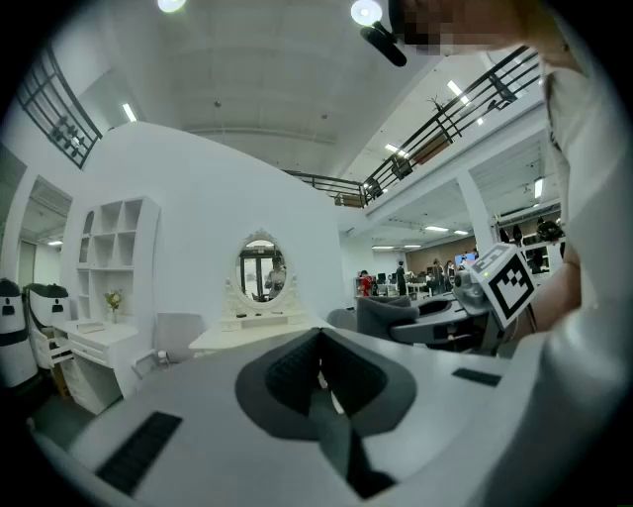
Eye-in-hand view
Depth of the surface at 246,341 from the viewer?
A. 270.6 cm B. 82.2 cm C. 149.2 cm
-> B. 82.2 cm
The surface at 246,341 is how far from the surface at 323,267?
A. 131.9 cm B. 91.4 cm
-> B. 91.4 cm
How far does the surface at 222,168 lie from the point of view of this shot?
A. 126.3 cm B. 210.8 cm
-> A. 126.3 cm
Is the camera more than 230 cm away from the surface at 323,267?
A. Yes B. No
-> B. No
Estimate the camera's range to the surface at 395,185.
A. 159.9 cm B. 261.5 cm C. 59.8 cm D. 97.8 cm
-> B. 261.5 cm
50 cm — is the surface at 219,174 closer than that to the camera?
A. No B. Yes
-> A. No
